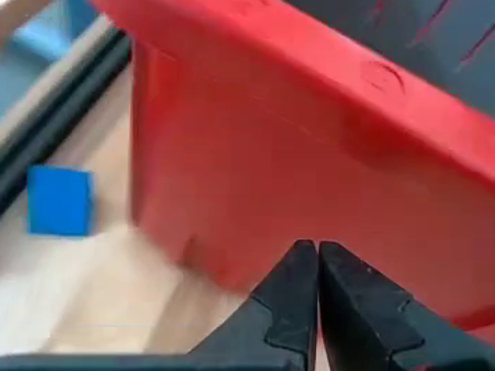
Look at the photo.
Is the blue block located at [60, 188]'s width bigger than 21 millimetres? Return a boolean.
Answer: true
